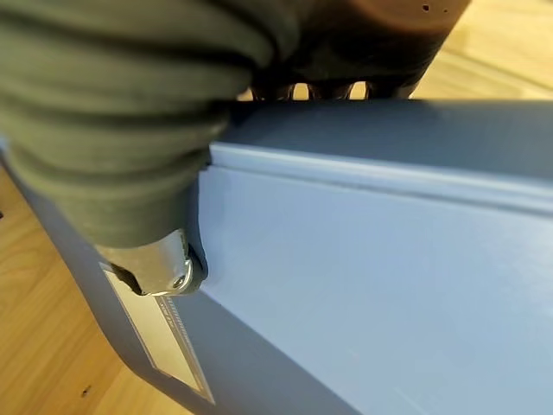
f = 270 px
> Along the viewing direction, how far away is the spot at pixel [144, 158]? Tell me briefly.
Looks like 6.1cm.
> Please tell me the depth of the spot at pixel [179, 135] as seen from the camera. Tell me briefly.
Maybe 6.2cm.
> Not the pixel distance, the real one: how far is the spot at pixel [377, 347] from the spot at pixel [169, 141]? Answer in a sentence.
It comes to 7.6cm.
> How far away from the viewer does the spot at pixel [486, 402] sit? Tell me briefly.
Looks like 7.2cm.
> Please verify whether the lens is less than 2.7cm from the spot at pixel [169, 141]. (yes/no)
No
> Find the distance between the spot at pixel [342, 252] and the camera. Answer in a sentence.
Its depth is about 6.8cm.
